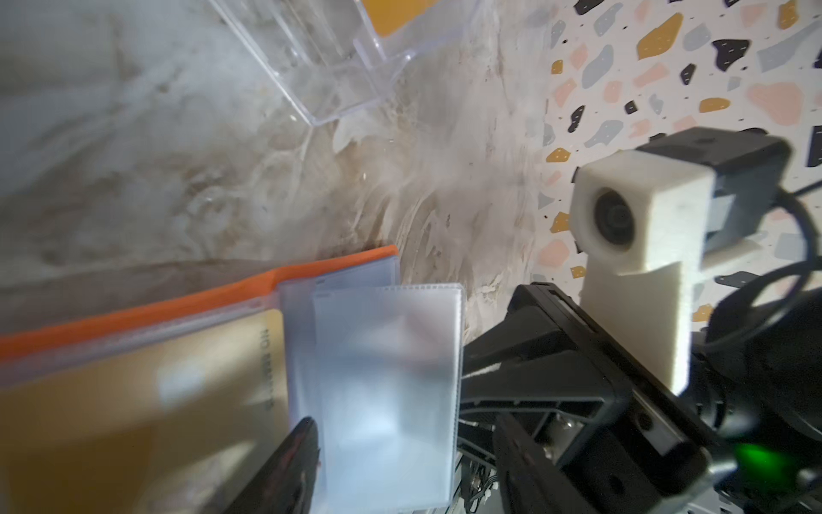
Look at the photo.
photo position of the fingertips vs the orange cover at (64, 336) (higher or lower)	lower
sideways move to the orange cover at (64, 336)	0.07 m left
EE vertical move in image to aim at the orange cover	up
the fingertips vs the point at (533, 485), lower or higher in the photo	higher
